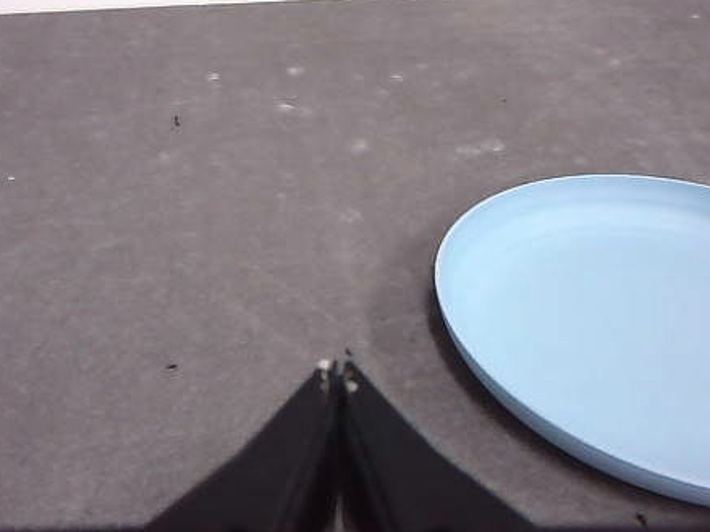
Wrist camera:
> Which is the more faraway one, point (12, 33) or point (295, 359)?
point (12, 33)
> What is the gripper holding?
Nothing
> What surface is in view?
A speckled, grey-brown flat surface
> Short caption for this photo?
Light blue plate beside a dark gripper
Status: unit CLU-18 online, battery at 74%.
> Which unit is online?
Unit CLU-18 is online.
